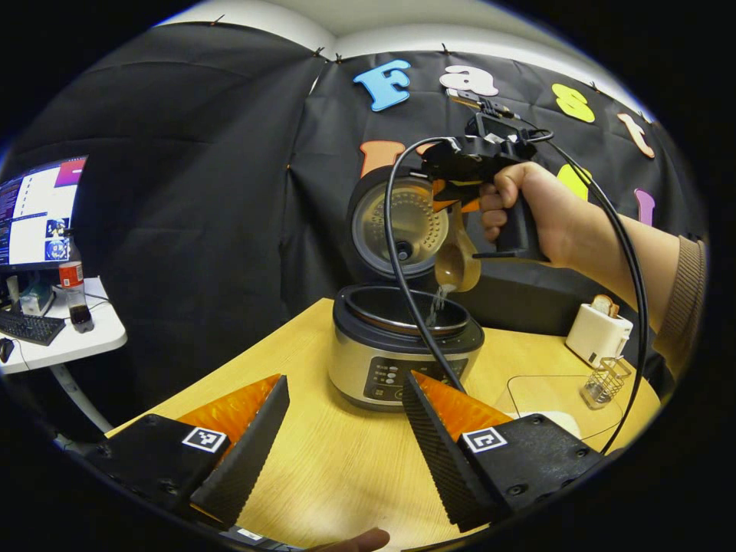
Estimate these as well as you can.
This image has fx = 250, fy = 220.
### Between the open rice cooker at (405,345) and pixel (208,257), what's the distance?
About 699 millimeters apart.

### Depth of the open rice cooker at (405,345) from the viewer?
Roughly 238 millimeters.

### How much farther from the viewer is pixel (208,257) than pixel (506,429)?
Roughly 587 millimeters farther from the camera.

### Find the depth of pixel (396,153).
693 millimeters from the camera.

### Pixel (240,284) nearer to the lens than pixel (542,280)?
no

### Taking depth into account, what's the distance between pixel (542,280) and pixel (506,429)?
My estimate is 698 millimeters.

